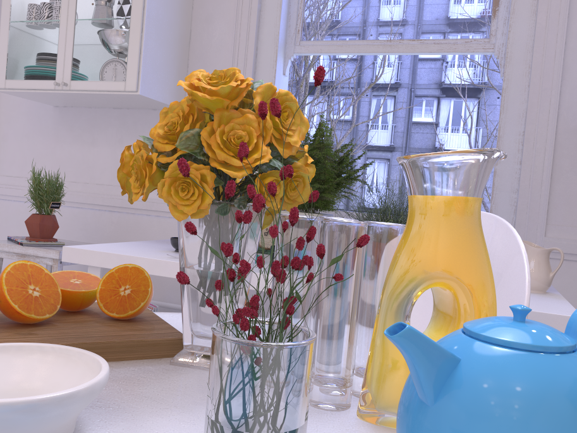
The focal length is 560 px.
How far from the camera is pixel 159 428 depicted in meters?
0.47

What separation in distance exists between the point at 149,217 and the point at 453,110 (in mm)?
3754

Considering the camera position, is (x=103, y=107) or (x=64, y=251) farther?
(x=103, y=107)

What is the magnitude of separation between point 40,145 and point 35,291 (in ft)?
8.88

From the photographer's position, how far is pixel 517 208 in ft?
7.54

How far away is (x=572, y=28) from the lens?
2.24 m

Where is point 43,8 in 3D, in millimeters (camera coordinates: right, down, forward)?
(-1142, -969, 2611)

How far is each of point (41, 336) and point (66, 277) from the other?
0.15 meters

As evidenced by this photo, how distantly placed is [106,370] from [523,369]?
31 centimetres

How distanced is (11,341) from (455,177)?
0.49 metres

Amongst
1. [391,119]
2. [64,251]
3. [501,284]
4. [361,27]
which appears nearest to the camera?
[501,284]

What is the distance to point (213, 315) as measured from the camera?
2.10ft

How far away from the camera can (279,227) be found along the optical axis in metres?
0.58

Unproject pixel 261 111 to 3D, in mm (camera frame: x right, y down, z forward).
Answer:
(-18, -71, 382)

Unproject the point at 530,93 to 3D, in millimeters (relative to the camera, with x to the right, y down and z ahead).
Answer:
(982, -500, 2285)

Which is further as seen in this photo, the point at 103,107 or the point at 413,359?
the point at 103,107

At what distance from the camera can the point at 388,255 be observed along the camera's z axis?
0.58 metres

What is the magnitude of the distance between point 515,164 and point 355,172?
0.76m

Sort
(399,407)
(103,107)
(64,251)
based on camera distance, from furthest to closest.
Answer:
(103,107), (64,251), (399,407)

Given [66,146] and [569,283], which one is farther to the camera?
[66,146]

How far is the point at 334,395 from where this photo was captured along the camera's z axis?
0.54 meters

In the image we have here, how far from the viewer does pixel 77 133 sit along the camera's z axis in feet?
9.94

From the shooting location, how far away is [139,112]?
9.51ft
